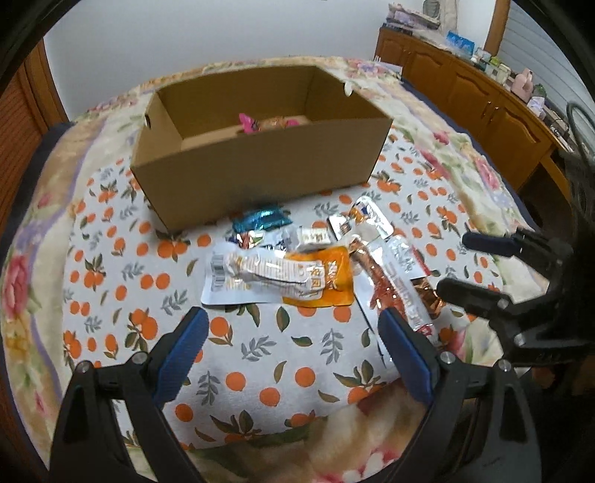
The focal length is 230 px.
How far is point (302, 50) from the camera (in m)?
1.268
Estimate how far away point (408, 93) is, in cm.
71.2
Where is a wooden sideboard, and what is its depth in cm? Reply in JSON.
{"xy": [455, 93], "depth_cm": 90.2}
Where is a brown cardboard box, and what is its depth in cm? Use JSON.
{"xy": [197, 168], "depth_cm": 20.5}
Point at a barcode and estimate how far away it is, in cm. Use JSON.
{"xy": [218, 282], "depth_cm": 23.4}
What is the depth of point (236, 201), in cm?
27.5
